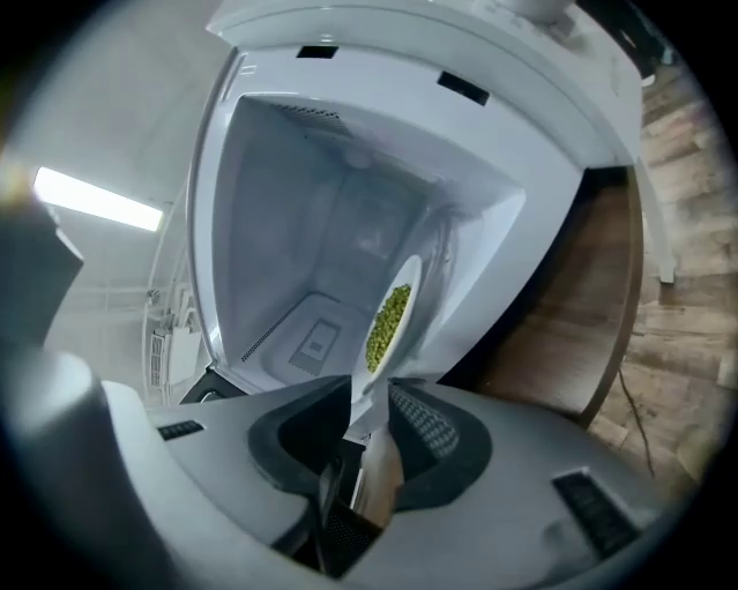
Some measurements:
Prompt: Would you say the spot at pixel (401, 150) is behind the spot at pixel (504, 230), depth-wise, from the camera's view?
Response: Yep.

Prompt: Say how much deeper the spot at pixel (220, 236) sits than the spot at pixel (516, 258). Give it in centimetres.
Response: 3.2 centimetres.

Prompt: Which sits in front relative to the camera, the spot at pixel (365, 442) or the spot at pixel (417, 371)?
Response: The spot at pixel (417, 371).

Prompt: depth of the spot at pixel (438, 327)
Give it in centimetres.
Response: 10.6 centimetres.

Prompt: Determine the distance from the spot at pixel (401, 150) to the spot at pixel (504, 230). Give it in centimetres.
Response: 8.7 centimetres.

Prompt: Please determine how far apart the spot at pixel (220, 236) and the spot at pixel (417, 371) are. Give it in centimetres.
Response: 18.5 centimetres.

